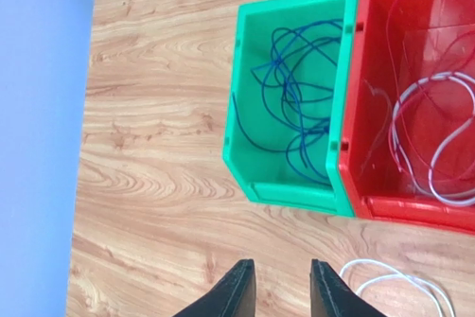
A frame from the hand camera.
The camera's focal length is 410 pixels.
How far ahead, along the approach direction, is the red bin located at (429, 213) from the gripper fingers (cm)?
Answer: 12.1 centimetres.
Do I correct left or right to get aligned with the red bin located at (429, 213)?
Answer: Right.
